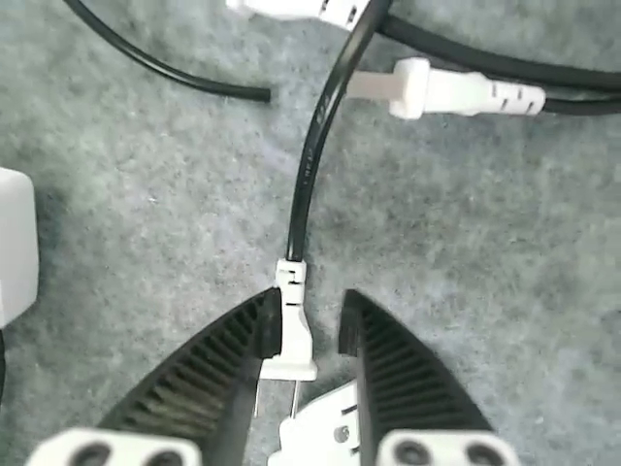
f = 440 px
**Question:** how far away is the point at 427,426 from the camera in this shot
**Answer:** 8.1 centimeters.

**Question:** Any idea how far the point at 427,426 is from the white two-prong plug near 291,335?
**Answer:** 8.1 centimeters.

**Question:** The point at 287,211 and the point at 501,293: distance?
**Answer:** 7.9 centimeters.

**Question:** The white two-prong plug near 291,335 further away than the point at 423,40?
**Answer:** Yes.

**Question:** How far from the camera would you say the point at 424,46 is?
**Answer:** 13.4 centimeters.

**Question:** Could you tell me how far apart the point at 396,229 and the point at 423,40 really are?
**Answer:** 6.0 centimeters.

